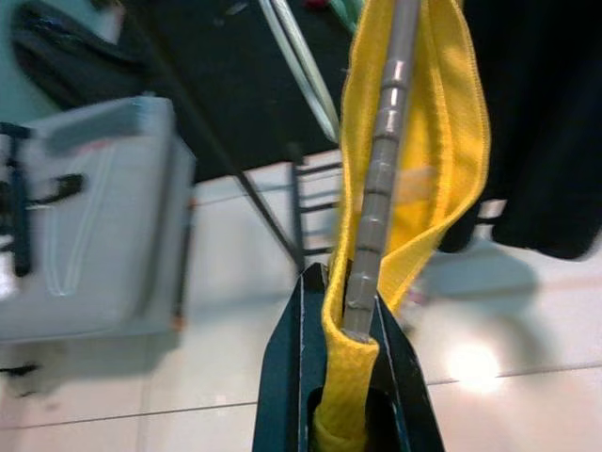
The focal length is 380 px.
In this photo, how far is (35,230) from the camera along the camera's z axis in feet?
2.561

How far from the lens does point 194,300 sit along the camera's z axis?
1036 mm

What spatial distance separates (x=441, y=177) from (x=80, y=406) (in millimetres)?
1145

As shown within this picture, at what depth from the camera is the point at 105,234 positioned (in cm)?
75.1

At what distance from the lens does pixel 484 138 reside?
4.67 inches

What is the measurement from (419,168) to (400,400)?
8.2 centimetres

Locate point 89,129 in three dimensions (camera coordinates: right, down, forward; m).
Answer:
(-0.497, -0.219, 0.889)

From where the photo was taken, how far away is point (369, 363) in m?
0.065

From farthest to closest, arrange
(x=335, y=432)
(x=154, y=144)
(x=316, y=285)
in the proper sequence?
(x=154, y=144) > (x=316, y=285) > (x=335, y=432)

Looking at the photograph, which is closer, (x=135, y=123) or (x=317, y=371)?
(x=317, y=371)

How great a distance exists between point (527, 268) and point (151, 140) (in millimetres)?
880

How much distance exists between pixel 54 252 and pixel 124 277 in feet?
0.562

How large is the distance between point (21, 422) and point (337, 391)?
1.243m

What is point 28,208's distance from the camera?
0.797m

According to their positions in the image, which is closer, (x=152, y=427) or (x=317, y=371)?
(x=317, y=371)

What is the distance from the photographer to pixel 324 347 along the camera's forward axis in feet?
0.235

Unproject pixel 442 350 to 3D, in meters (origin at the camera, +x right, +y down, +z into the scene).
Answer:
(0.297, 0.271, 0.810)

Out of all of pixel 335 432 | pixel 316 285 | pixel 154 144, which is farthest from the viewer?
pixel 154 144

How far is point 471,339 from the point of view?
804 millimetres

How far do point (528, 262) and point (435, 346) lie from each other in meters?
0.281

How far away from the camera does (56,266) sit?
736 millimetres

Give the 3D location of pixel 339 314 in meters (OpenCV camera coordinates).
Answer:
(0.007, 0.017, 0.071)
